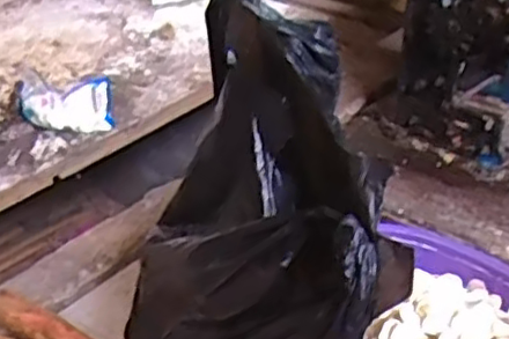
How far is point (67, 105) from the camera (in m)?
0.98
